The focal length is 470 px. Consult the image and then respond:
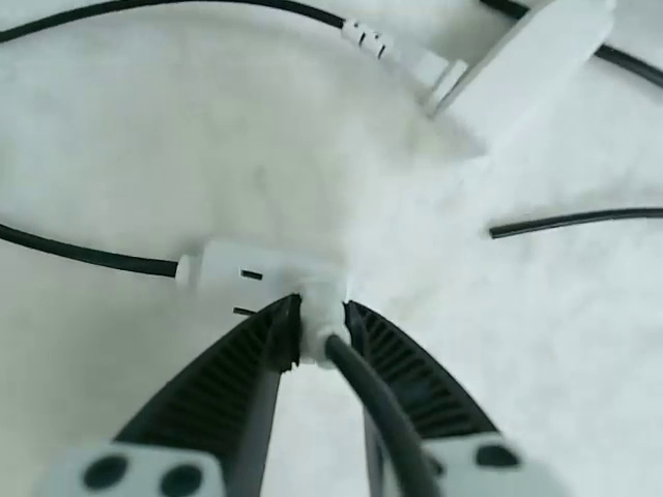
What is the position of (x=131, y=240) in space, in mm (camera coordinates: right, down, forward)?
(-65, -1, 159)

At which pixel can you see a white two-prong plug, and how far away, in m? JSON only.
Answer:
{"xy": [238, 271], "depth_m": 0.156}

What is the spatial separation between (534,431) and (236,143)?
0.457 ft

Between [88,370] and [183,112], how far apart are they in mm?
95

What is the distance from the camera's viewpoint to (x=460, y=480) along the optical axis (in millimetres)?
71

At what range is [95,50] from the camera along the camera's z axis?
6.01 inches

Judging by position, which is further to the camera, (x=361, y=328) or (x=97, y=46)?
(x=97, y=46)

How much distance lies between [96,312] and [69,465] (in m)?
0.10

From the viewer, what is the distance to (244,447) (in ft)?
0.28

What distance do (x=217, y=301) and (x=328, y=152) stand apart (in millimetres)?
62

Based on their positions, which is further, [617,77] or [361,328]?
[617,77]

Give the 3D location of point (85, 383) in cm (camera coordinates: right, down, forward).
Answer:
(-8.4, 4.9, 16.5)

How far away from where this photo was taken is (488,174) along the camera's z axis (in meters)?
0.15

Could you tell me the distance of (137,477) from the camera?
71mm

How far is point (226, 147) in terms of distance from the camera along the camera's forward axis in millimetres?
154

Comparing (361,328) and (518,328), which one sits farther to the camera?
(518,328)

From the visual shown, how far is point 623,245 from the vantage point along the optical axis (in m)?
0.15

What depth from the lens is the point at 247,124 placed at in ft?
0.50
